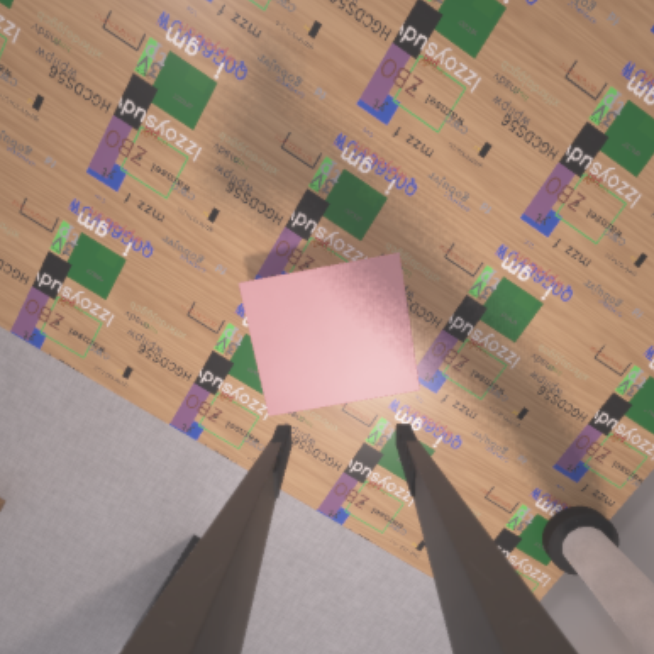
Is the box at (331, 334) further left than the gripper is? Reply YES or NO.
YES
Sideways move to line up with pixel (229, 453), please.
Left 146 mm
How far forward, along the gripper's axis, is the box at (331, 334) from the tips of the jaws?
231 mm
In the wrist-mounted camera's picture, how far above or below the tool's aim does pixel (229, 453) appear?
Down 180 mm
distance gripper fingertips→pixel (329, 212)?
351 mm
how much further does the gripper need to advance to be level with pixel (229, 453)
318 mm
